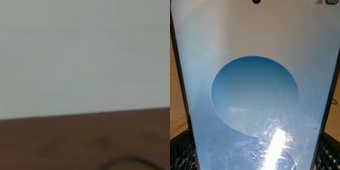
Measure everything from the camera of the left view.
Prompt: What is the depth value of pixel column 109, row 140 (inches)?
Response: About 23.3 inches.

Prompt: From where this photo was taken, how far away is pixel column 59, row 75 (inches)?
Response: About 24.1 inches.

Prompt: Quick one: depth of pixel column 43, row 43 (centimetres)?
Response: About 58.3 centimetres.

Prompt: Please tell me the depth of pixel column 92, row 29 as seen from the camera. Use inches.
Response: About 22.9 inches.

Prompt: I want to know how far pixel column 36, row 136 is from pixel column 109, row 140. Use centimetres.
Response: About 11.7 centimetres.

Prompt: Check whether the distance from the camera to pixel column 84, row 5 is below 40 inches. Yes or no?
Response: Yes.

